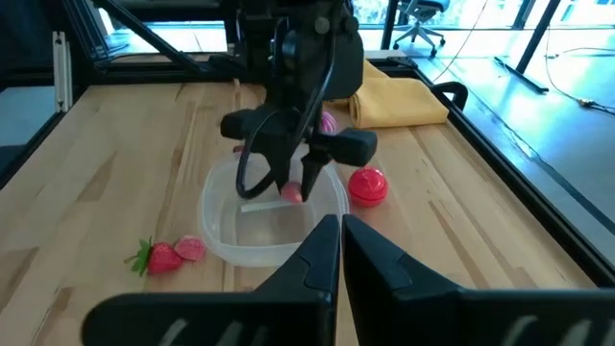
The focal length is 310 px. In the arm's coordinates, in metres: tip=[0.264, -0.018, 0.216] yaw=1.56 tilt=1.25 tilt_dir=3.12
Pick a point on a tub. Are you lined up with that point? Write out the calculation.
Tub: at (231, 226)
Where the gripper would land if lowered vertically: below the image
Gap right in the image ≈ -0.105 m
Gap up in the image ≈ 0.193 m
Image right, in the arm's axes = (cos(yaw), sin(yaw)) = (cos(1.56), sin(1.56)) = (0.011, 1.000)
Image up, in the arm's axes = (-sin(yaw), cos(yaw)) = (-1.000, 0.011)
Move = gap right · image right + gap up · image up = -0.105 · (0.011, 1.000) + 0.193 · (-1.000, 0.011) = (-0.194, -0.103) m
Goal = tip + move = (0.264, -0.018) + (-0.194, -0.103) = (0.070, -0.121) m
Length of the move = √((-0.194)² + (-0.103)²) = 0.220 m
Lined up (within 0.02 m)? 0.220 ≥ 0.02, so no
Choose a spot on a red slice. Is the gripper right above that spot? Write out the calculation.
Red slice: at (190, 247)
Where the gripper would land if lowered vertically: below the image
Gap right in the image ≈ -0.142 m
Gap up in the image ≈ 0.150 m
Image right, in the arm's axes = (cos(yaw), sin(yaw)) = (cos(1.56), sin(1.56)) = (0.011, 1.000)
Image up, in the arm's axes = (-sin(yaw), cos(yaw)) = (-1.000, 0.011)
Move = gap right · image right + gap up · image up = -0.142 · (0.011, 1.000) + 0.150 · (-1.000, 0.011) = (-0.152, -0.140) m
Goal = tip + move = (0.264, -0.018) + (-0.152, -0.140) = (0.112, -0.158) m
Length of the move = √((-0.152)² + (-0.140)²) = 0.207 m
Lined up (within 0.02 m)? 0.207 ≥ 0.02, so no
